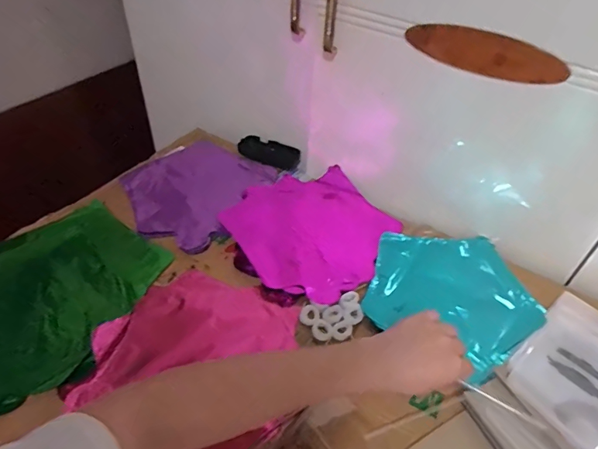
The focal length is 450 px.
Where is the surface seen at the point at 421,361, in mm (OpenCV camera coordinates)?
(108, 122, 389)

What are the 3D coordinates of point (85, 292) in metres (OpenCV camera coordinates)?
(-0.269, 0.086, 0.570)

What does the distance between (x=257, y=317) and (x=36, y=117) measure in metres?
0.756

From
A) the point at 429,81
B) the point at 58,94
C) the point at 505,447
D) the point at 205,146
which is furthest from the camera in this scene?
the point at 58,94

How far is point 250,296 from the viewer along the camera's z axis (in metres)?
0.583

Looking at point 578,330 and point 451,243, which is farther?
point 451,243

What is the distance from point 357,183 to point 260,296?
300mm

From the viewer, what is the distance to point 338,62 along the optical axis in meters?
0.640

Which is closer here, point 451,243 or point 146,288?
point 146,288

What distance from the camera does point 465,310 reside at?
58.2 centimetres

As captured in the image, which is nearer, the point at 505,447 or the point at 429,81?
the point at 505,447

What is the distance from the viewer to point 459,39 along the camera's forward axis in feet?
1.808

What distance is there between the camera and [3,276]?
0.588m

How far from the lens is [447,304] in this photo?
1.939 ft

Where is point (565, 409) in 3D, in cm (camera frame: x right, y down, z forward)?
(30.2, 21.0, 49.1)

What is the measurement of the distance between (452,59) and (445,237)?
0.265 metres

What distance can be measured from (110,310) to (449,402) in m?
0.416

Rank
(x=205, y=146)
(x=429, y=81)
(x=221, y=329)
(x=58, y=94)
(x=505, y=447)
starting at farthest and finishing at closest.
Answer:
(x=58, y=94), (x=205, y=146), (x=429, y=81), (x=221, y=329), (x=505, y=447)

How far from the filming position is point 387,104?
67.5 cm

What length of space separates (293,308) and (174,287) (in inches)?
6.30

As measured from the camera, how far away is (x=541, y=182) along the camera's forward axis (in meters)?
0.648

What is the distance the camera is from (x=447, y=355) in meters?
0.402

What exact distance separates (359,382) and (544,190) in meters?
0.451
